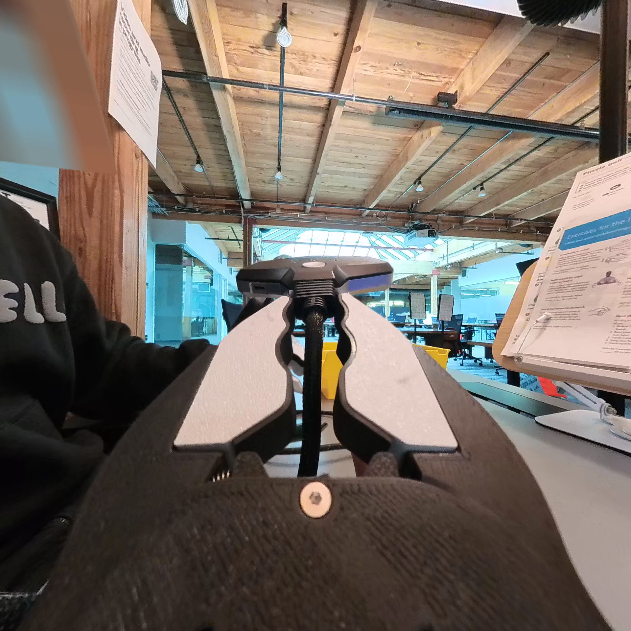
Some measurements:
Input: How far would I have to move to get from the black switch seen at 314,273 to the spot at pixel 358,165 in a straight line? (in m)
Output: 4.89
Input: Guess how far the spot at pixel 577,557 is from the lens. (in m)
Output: 0.19
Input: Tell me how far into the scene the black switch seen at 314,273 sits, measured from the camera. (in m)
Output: 0.15
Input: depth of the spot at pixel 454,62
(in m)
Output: 2.61
